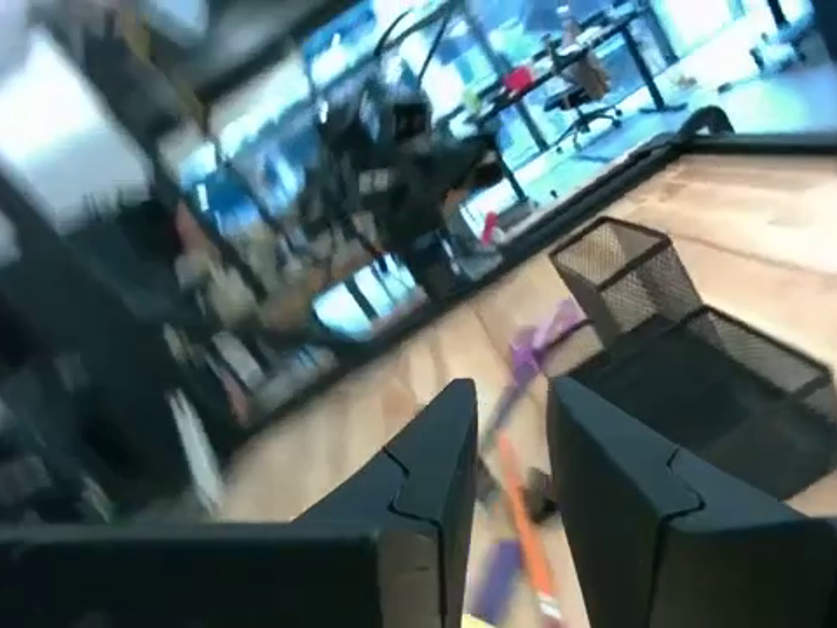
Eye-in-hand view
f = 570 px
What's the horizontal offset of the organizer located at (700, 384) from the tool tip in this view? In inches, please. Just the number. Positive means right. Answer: +5.3
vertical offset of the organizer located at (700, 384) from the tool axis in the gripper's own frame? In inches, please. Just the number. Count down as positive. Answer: +4.4
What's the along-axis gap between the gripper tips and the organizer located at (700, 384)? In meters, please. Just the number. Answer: 0.222
